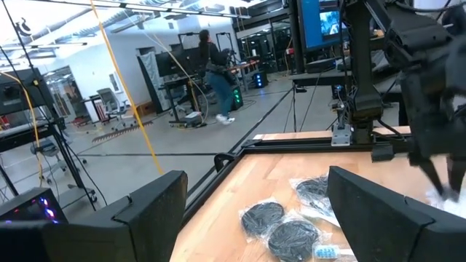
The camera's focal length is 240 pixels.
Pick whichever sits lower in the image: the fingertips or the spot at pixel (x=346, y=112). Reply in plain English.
In the image, the fingertips appear lower than the spot at pixel (x=346, y=112).
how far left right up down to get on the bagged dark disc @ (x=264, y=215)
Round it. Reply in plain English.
The sideways and vertical offset from the gripper's axis to the bagged dark disc @ (x=264, y=215) is 2 inches right and 10 inches down.
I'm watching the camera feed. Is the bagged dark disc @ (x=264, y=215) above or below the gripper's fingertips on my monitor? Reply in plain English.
The bagged dark disc @ (x=264, y=215) appears below the gripper's fingertips in the 2D image.
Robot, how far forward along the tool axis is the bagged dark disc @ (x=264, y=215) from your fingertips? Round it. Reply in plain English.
The bagged dark disc @ (x=264, y=215) lies ahead of the gripper tips, along the gripper axis, by 12 inches.
